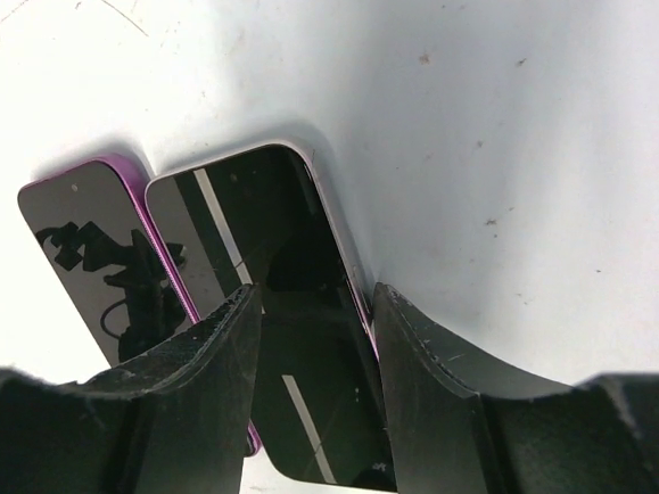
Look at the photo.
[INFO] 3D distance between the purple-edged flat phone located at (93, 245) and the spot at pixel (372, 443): 0.14 metres
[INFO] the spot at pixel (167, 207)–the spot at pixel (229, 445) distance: 0.09 metres
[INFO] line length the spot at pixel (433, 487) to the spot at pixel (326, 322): 0.08 metres
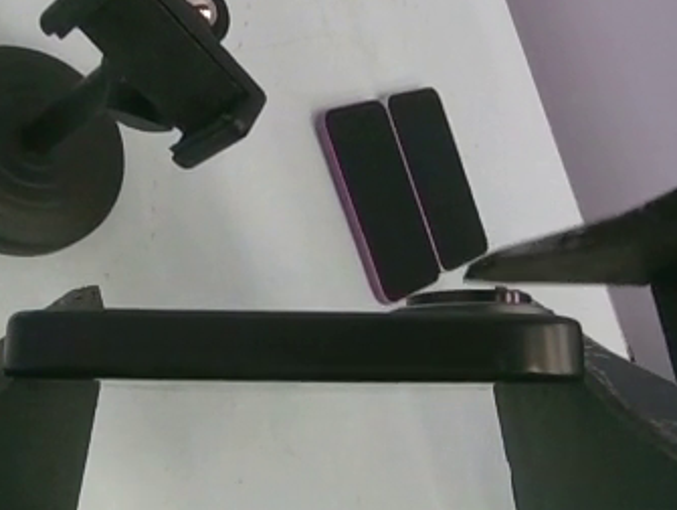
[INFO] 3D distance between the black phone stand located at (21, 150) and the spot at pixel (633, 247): 0.30 metres
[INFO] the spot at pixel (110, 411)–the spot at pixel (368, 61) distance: 0.34 metres
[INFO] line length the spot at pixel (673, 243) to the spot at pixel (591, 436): 0.14 metres
